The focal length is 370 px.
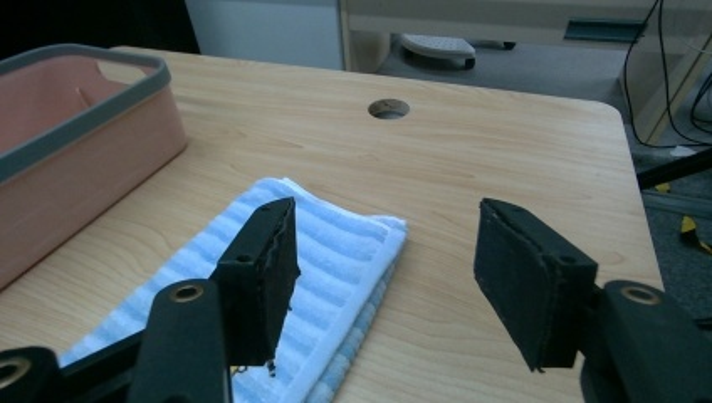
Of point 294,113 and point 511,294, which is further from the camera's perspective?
point 294,113

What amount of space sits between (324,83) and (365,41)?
4.126 feet

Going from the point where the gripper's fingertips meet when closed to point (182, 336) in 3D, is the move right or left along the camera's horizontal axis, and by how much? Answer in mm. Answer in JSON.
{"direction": "left", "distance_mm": 35}

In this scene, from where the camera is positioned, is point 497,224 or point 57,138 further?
point 57,138

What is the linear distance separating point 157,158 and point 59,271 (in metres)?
0.130

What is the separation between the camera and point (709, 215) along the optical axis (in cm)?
105.7

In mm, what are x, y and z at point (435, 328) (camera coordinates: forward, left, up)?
(231, -51, -81)

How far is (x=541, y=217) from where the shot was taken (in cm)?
29.4

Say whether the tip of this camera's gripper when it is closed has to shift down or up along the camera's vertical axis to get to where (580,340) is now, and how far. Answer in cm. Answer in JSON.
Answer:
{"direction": "down", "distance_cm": 2.0}

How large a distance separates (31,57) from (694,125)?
1.916 metres

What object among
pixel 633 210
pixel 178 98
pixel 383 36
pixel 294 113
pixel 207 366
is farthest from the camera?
pixel 383 36

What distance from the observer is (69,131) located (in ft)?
0.905

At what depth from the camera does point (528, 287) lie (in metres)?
0.076

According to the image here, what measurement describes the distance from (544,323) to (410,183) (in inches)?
10.49

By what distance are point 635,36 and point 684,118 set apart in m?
0.545

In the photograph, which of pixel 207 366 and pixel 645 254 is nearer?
pixel 207 366

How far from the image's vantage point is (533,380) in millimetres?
205

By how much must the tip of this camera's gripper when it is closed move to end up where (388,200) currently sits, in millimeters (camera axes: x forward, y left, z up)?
(206, -20, 7)

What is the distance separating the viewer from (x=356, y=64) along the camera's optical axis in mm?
1604

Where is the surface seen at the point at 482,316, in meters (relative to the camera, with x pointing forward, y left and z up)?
(0.235, -0.082, -0.075)

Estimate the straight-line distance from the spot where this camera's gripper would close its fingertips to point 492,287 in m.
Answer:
0.037

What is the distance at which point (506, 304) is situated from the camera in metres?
0.085

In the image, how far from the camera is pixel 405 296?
0.249m

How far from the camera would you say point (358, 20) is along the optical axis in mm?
1414

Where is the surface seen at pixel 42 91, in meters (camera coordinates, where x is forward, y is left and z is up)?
(0.409, 0.352, 0.124)

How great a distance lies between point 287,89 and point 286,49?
119.2 cm

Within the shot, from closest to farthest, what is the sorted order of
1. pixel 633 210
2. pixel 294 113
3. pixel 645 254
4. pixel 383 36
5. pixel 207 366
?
pixel 207 366 < pixel 645 254 < pixel 633 210 < pixel 294 113 < pixel 383 36
